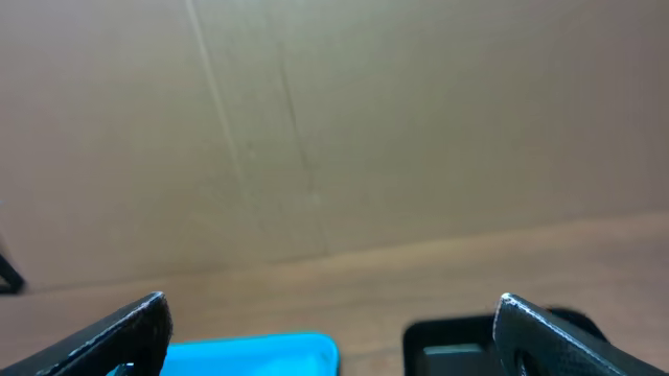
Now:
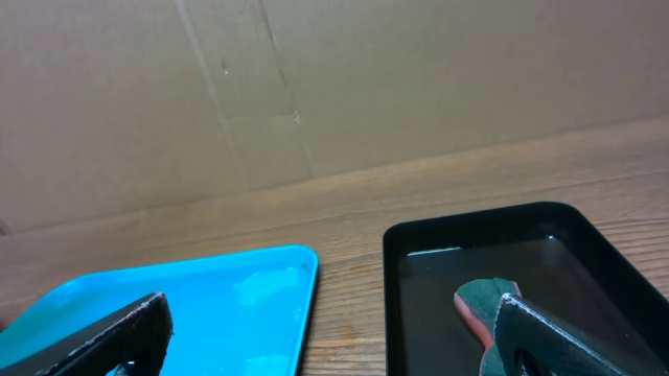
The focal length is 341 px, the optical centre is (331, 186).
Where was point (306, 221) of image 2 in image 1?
[323, 304]
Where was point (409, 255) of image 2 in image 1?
[427, 352]
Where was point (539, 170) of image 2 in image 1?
[552, 263]
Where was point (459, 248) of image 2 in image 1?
[475, 347]
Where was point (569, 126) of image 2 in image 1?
[578, 216]
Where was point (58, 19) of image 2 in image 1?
[107, 104]
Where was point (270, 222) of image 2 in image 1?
[287, 302]
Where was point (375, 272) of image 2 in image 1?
[395, 370]
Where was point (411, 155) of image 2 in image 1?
[425, 236]
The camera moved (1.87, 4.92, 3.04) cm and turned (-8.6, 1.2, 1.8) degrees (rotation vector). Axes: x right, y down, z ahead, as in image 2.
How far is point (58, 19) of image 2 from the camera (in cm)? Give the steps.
In image 1: (107, 104)
Lens distortion: small
Corrected for the turn = (107, 104) rotated by (8.6, -1.2, -1.8) degrees = (82, 54)
Disparity in y = 54 - 19 = 35 px
Pixels from centre = 54 - 186 = -132 px
Depth = (focal length * move down - pixels from centre * move ahead) / disparity = (341 * 4.92 - (-132) * 3.04) / 35 = (1677.72 - (-401.28)) / 35 = 2079 / 35 = 59.4 cm
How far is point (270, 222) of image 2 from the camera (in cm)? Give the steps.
In image 1: (287, 302)
Lens distortion: small
Corrected for the turn = (287, 302) rotated by (8.6, -1.2, -1.8) degrees = (284, 249)
Disparity in y = 249 - 222 = 27 px
Pixels from centre = 249 - 186 = 63 px
Depth = (focal length * move down - pixels from centre * move ahead) / disparity = (341 * 4.92 - 63 * 3.04) / 27 = (1677.72 - 191.52) / 27 = 1486.2 / 27 = 55.0 cm
